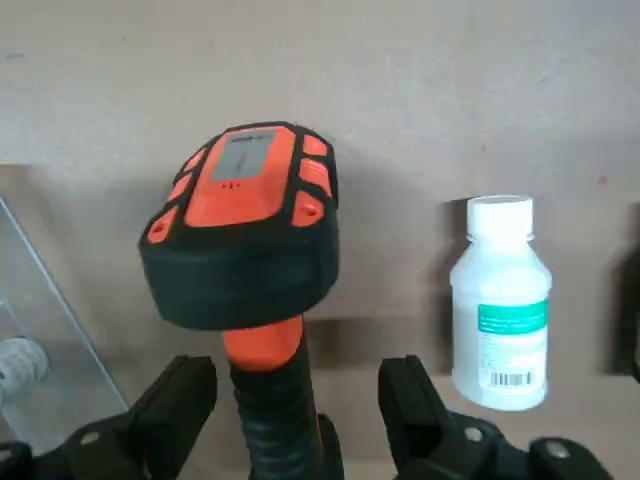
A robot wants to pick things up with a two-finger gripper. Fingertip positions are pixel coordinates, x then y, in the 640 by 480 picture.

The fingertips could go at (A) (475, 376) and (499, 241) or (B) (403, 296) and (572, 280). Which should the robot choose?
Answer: B

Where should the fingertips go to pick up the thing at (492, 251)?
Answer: [[419, 288], [552, 291]]

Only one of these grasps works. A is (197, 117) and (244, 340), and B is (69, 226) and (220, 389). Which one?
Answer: A

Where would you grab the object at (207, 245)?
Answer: [[242, 103], [263, 340]]

